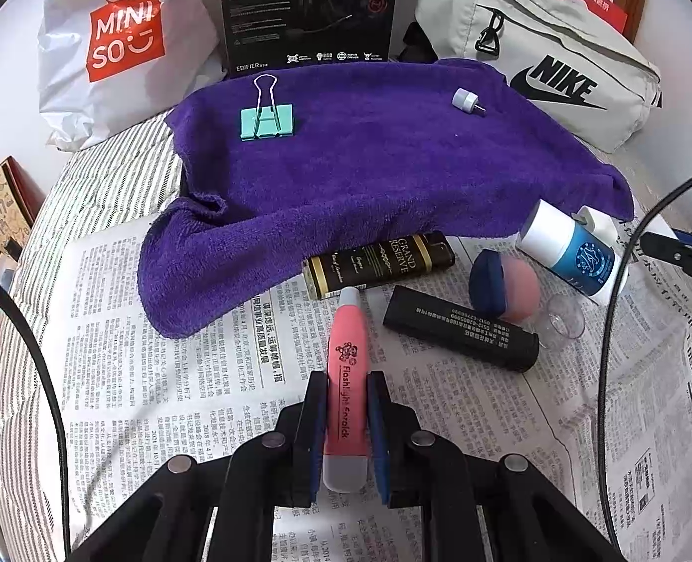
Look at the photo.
<question>What depth would a depth sensor at the camera report for the black tube located at (459, 328)? (Unit: centimeters) Number only.</question>
<answer>13.1</answer>
<question>Camera-to-green binder clip located at (266, 119) range? (Unit: centimeters) Number only.</question>
<answer>21.2</answer>
<question>How far would I have to move to get from the green binder clip located at (266, 119) to the purple towel located at (375, 166) in a straight line? (Unit: centimeters) Number only.</question>
<answer>9.6</answer>
<question>The newspaper located at (190, 355) — depth? (Unit: centimeters) Number only.</question>
<answer>12.9</answer>
<question>What's the range from the camera to the pink-blue sponge located at (499, 287)? (Unit: centimeters) Number only.</question>
<answer>13.6</answer>
<question>What's the range from the camera to the pink flashlight earpick located at (347, 380)? (Unit: centimeters) Number only.</question>
<answer>11.1</answer>
<question>How far is point (210, 216) from me, looking through this camera? (Unit: centimeters) Number only.</question>
<answer>13.6</answer>
<question>What is the distance between the pink-blue sponge located at (499, 287) and the gold-black lighter located at (379, 266), measured point to point? (Unit: centimeters) Number only.</question>
<answer>6.1</answer>
